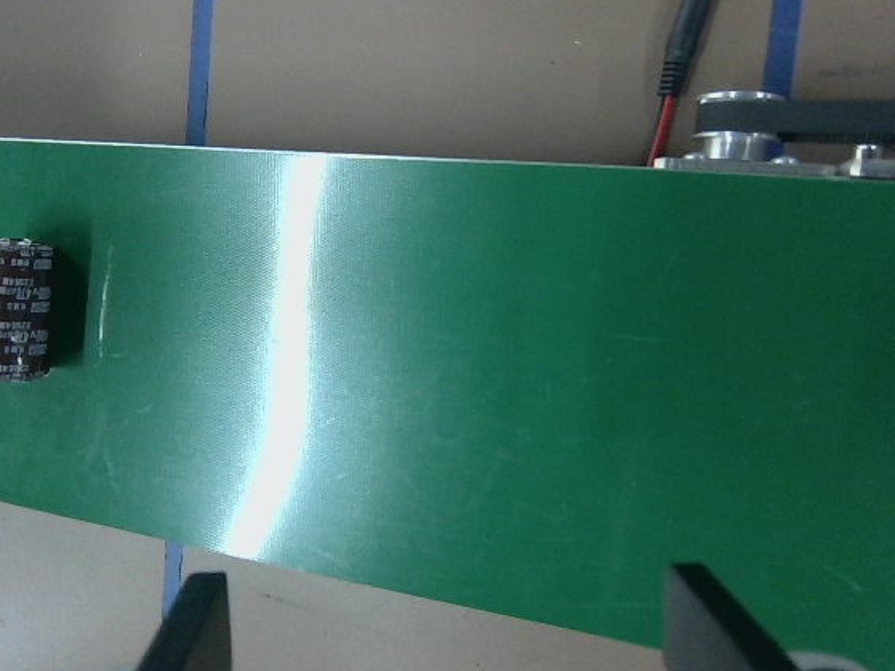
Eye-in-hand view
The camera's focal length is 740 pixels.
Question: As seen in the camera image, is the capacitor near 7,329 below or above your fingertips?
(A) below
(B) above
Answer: B

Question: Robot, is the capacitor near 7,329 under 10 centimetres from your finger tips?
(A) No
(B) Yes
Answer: A

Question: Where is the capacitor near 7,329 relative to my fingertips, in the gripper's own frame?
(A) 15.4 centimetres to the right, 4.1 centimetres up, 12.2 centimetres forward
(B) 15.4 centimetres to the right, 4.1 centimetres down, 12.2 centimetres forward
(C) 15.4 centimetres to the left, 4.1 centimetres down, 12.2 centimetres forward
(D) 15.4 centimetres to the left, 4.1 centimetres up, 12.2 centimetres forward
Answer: D

